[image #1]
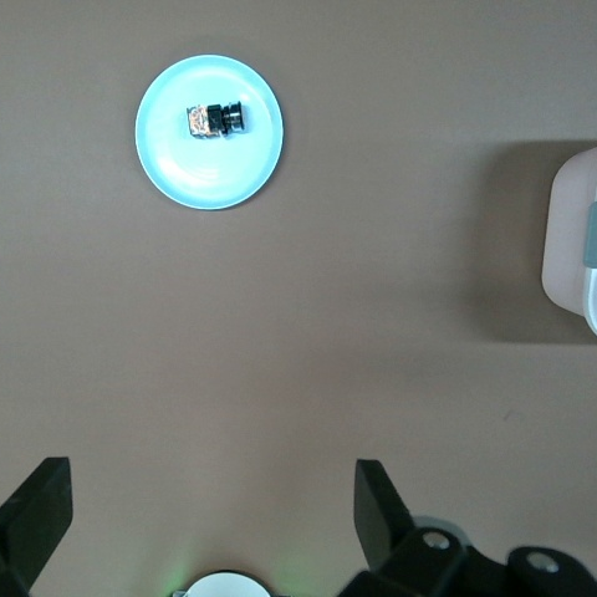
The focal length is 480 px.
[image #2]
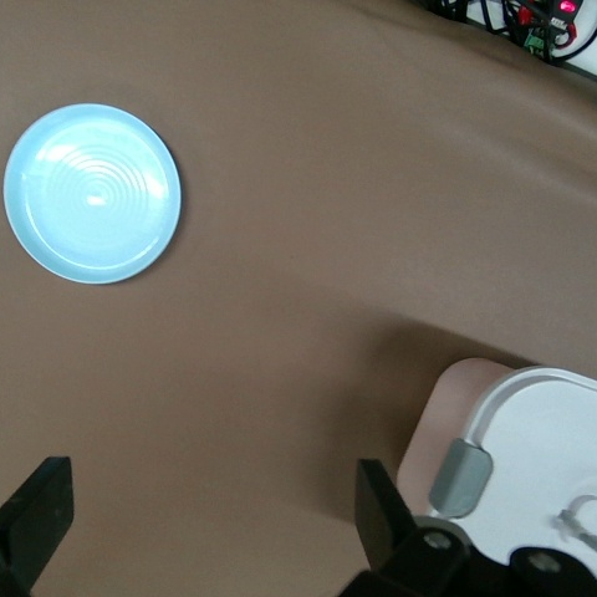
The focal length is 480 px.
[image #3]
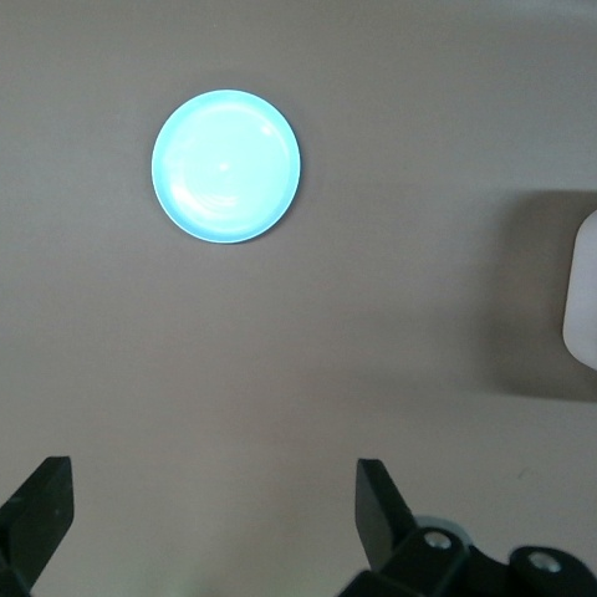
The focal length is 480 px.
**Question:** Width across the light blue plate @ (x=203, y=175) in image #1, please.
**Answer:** Best guess: 7.4 in.

